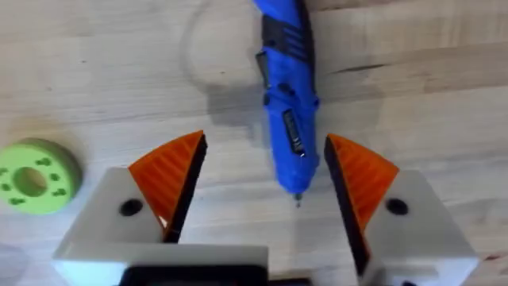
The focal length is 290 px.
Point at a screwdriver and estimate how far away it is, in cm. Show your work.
Location: (287, 103)
Edges: (263, 104), (319, 99)
Span in pixels = √((319 − 263)² + (104 − 99)²) = 56 px
True span ≈ 5.4 cm
Distance = focal length × true span ÷ span in pixels = 290 × 5.4 ÷ 56 = 28.0 cm
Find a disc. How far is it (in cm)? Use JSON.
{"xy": [32, 175], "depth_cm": 33.3}
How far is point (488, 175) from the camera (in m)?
0.345
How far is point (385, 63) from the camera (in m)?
0.299
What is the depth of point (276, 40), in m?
0.258
